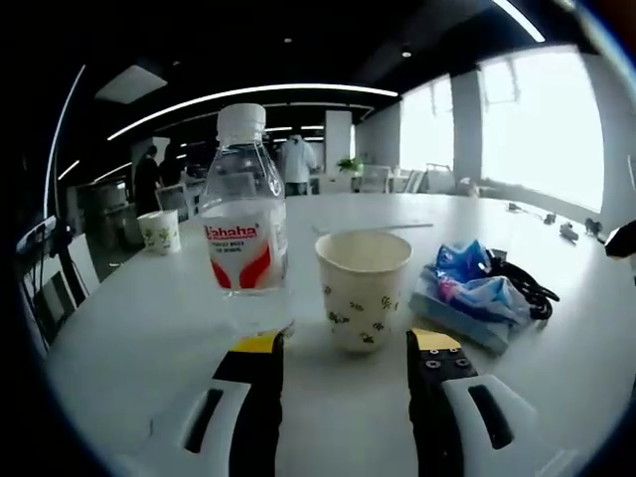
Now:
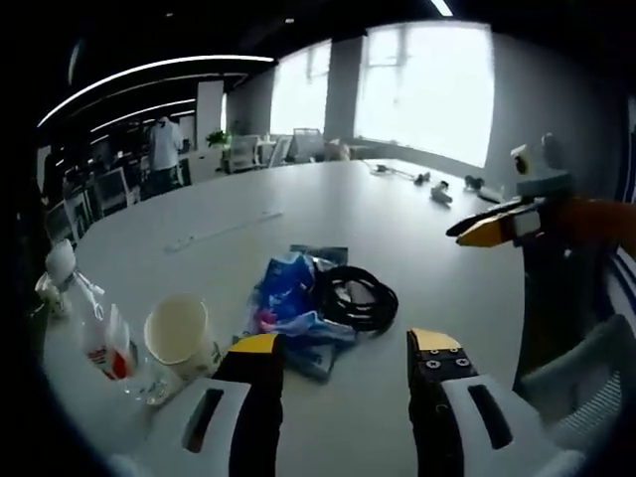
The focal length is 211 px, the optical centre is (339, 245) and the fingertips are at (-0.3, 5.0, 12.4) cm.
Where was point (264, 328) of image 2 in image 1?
[445, 293]
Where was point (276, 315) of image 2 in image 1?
[458, 284]
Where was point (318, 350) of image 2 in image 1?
[492, 326]
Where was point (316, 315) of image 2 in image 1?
[505, 282]
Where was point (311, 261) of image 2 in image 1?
[485, 249]
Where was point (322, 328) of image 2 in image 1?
[502, 302]
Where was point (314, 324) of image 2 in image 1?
[498, 295]
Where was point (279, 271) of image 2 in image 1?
[450, 257]
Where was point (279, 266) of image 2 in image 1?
[450, 253]
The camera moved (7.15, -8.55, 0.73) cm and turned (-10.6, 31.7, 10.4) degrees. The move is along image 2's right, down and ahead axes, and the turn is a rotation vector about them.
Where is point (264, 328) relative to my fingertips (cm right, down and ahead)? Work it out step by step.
In image 1: (445, 293)
Lens distortion: too large to triangulate
Depth ≈ 18.9 cm
Right of the camera ≈ -7.5 cm
Down from the camera ≈ 8.3 cm
Offset = (right, down, depth) - fingertips = (-7.5, 8.3, 18.9) - (-0.3, 5.0, 12.4) = (-7.2, 3.3, 6.5) cm
Between the fingers? no
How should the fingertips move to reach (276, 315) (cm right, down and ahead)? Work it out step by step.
In image 1: (458, 284)
Lens distortion: significant, but it mostly cancels in the depth
With the camera's turn undone = (458, 284) rotated by (10.6, -31.7, -10.4) degrees = (331, 232)
Shift in y = 232 - 315 = -83 px
Pixels from centre = 232 - 245 = -13 px
Depth = (focal length × move down - pixels from centre × move ahead) / shift = (211 × (-8.55) - (-13) × 0.73) / (-83) = (-1804.05 - (-9.49)) / (-83) = -1794.56 / (-83) = 21.6 cm
Right of the camera ≈ -7.0 cm
Down from the camera ≈ 7.8 cm
Offset = (right, down, depth) - fingertips = (-7.0, 7.8, 21.6) - (-0.3, 5.0, 12.4) = (-6.7, 2.8, 9.2) cm
Between the fingers? no
